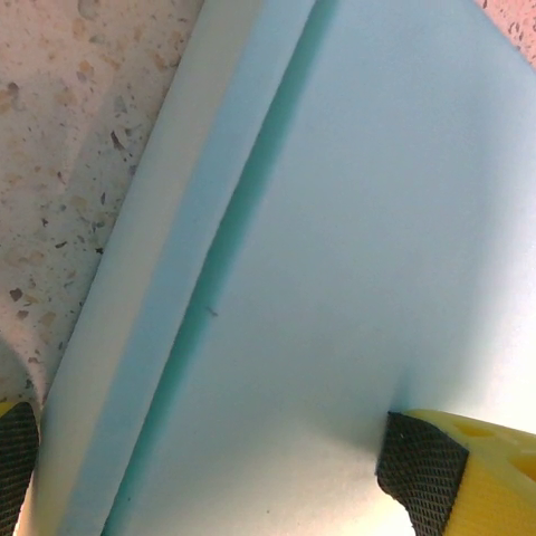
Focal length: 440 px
The axial distance from the jaws to the box at x=375, y=223 is 0.3 in.
To line the gripper up with the box at x=375, y=223 in its own frame, it must move 1.7 in up.
The box at x=375, y=223 lies to the gripper's right.
